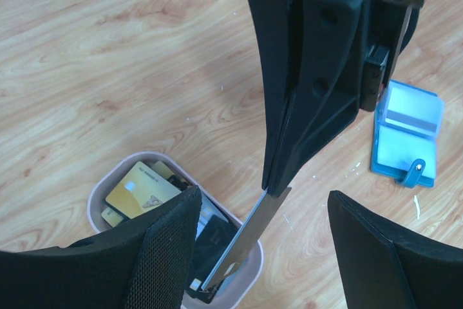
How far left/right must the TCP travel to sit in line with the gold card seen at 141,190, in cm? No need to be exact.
Just about 14 centimeters to the left.

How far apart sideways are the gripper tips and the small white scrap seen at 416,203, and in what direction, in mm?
Something like 219 millimeters to the right.

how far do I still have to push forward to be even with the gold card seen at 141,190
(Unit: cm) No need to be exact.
8 centimeters ahead.

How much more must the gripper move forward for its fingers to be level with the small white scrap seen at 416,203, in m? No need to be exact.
Close to 0.13 meters.

